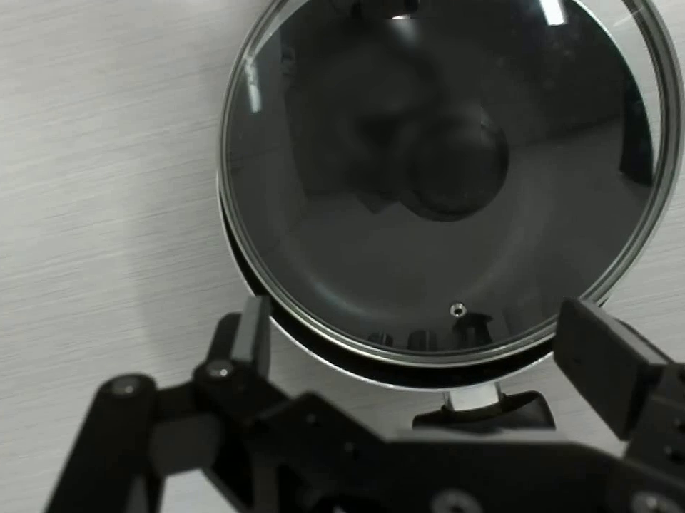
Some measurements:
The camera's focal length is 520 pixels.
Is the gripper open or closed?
The gripper is open, with its two fingers spread wide apart.

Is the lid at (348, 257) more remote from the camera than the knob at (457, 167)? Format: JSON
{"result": true}

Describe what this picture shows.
A robot gripper's dark fingers reach toward a dark pan with a glass lid resting on a pale, streaked surface.

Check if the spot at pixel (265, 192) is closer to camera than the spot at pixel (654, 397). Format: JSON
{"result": false}

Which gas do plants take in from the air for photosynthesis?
Carbon dioxide

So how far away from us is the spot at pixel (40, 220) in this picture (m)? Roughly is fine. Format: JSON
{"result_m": 0.40}

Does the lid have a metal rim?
Yes, it does.

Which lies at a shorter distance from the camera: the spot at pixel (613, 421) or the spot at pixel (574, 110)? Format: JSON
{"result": "spot at pixel (613, 421)"}

